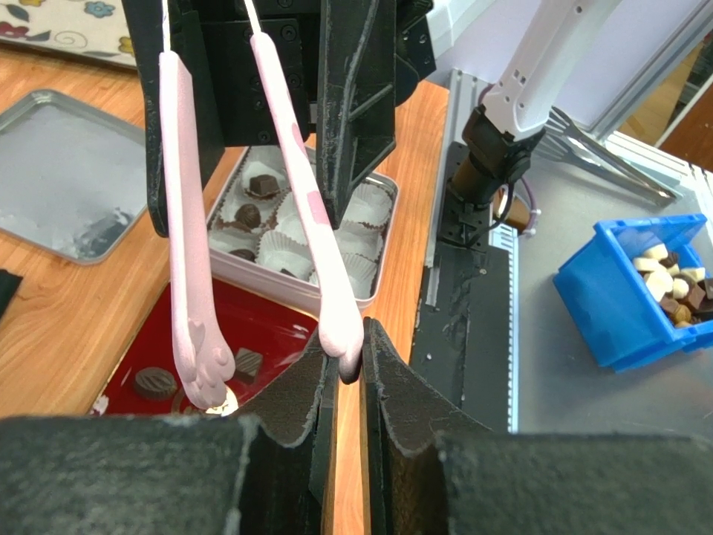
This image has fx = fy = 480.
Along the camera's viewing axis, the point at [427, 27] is 29.4 cm out.
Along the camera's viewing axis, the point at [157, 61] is 15.4 cm out.
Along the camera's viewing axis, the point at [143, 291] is 46.5 cm out.
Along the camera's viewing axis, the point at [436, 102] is 79.4 cm out.
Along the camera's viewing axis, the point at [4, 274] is 42.1 cm out.
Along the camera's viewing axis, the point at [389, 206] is 58.0 cm out.
